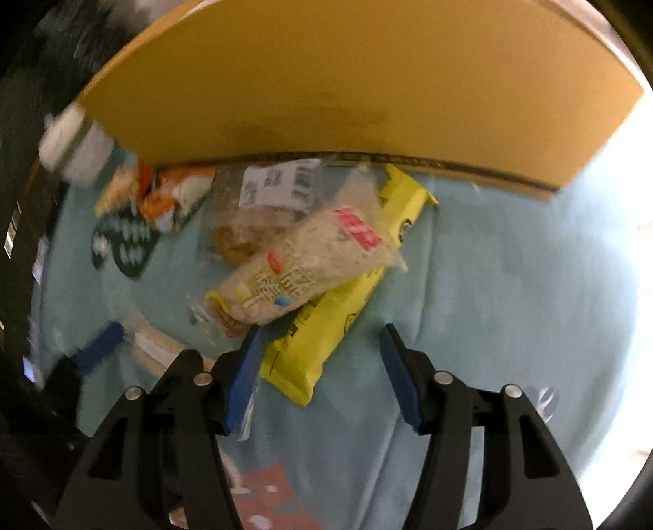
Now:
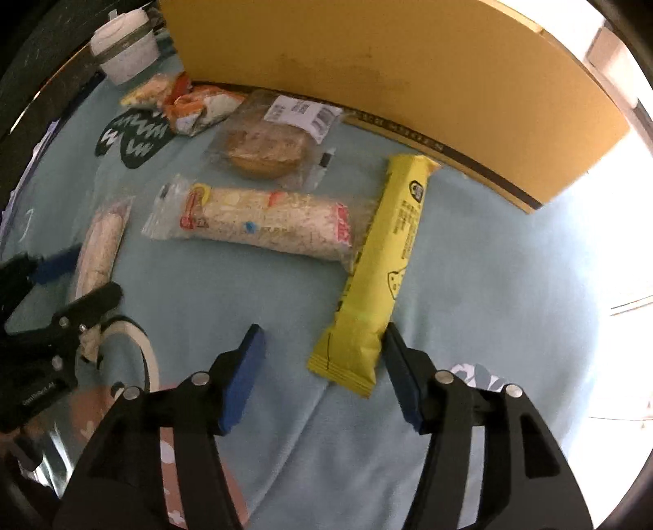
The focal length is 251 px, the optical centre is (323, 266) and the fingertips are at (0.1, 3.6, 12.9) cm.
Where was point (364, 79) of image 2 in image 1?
[333, 118]
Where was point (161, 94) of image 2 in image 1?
[129, 192]
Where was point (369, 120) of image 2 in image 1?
[354, 158]
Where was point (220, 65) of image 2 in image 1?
[173, 148]
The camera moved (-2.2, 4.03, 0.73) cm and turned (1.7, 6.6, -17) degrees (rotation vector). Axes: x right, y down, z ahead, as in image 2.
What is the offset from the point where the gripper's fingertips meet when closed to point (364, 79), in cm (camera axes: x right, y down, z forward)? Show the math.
Match in image 1: (333, 118)
Lens distortion: too large to triangulate
Depth ≈ 13.3 cm
Right of the camera ≈ 2.7 cm
Down from the camera ≈ -12.6 cm
From the fingertips = (right, down, depth) − fingertips = (2.7, -12.6, 13.3) − (0.1, 3.6, 12.9) = (2.6, -16.2, 0.4) cm
Between the fingers? no
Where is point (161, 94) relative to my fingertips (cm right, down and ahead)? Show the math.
Match in image 1: (129, 192)
Lens distortion: too large to triangulate
Depth ≈ 15.6 cm
Right of the camera ≈ -15.2 cm
Down from the camera ≈ -16.1 cm
From the fingertips = (right, down, depth) − fingertips = (-15.2, -16.1, 15.6) − (0.1, 3.6, 12.9) = (-15.3, -19.7, 2.7) cm
Between the fingers? no
